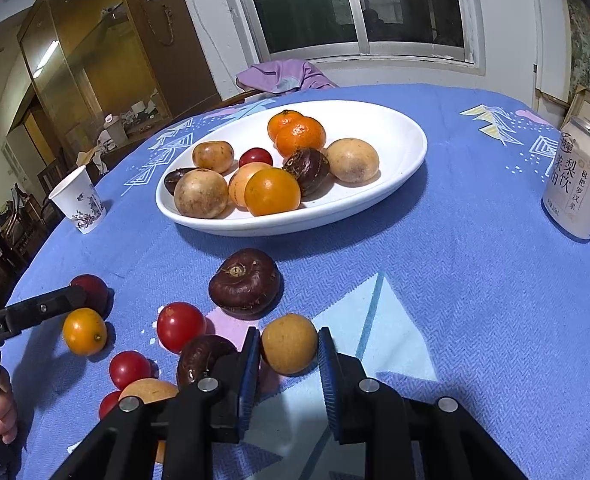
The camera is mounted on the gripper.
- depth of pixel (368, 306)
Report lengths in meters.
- 0.137 meters.
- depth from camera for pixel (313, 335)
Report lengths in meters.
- 0.112 meters.
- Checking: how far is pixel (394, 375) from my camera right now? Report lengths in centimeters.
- 10.6 centimeters.
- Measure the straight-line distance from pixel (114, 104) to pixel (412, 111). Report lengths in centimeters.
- 152.3 centimeters.
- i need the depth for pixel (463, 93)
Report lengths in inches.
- 14.2 inches.
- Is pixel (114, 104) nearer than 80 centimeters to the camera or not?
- No.
